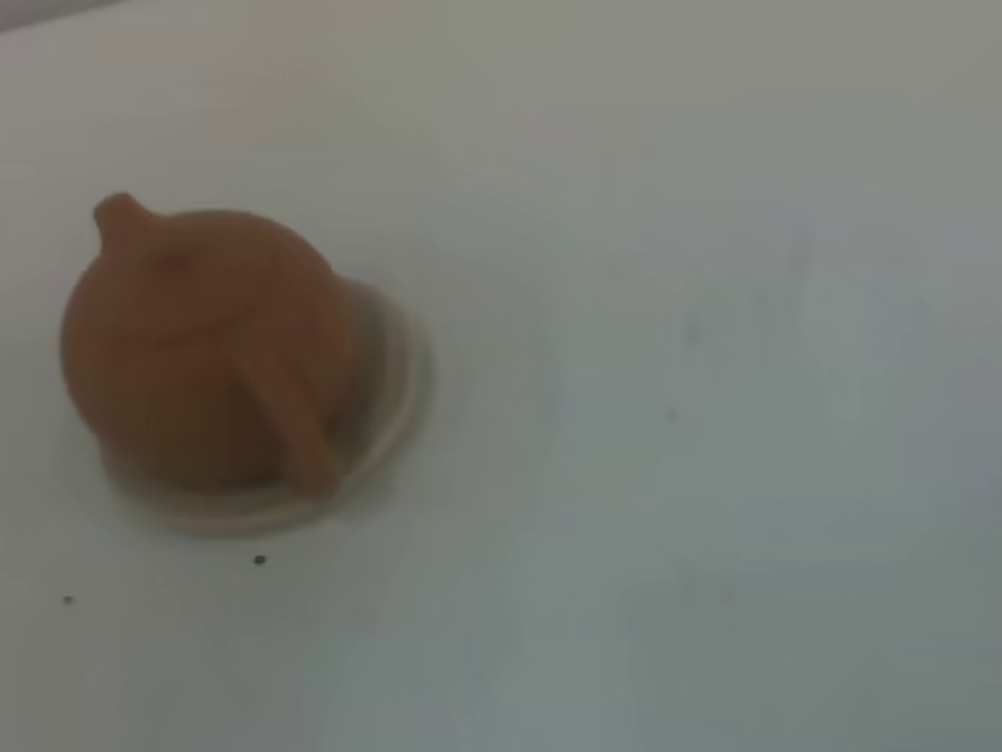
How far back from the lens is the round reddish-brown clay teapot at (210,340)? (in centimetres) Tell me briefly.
The round reddish-brown clay teapot at (210,340) sits 43.8cm from the camera.
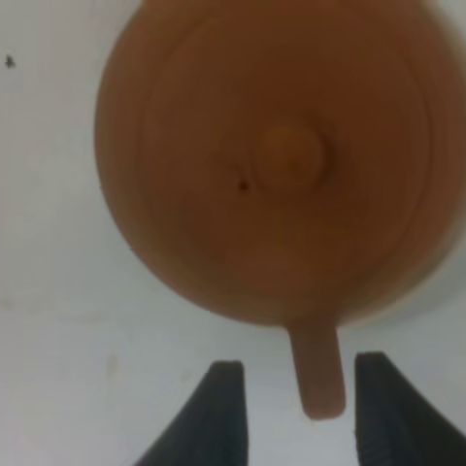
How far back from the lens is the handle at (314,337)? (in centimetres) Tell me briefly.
The handle at (314,337) sits 18.8cm from the camera.
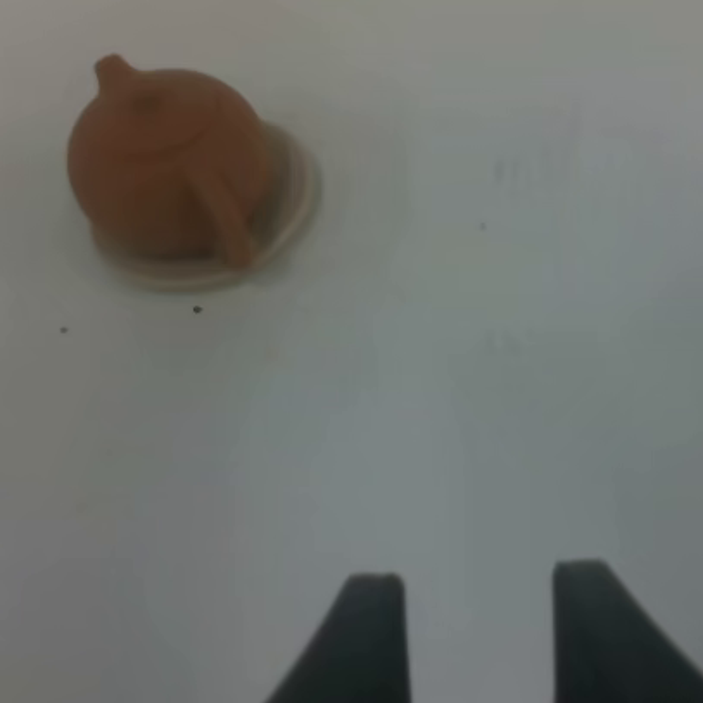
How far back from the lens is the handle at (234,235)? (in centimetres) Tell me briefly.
The handle at (234,235) sits 45.3cm from the camera.
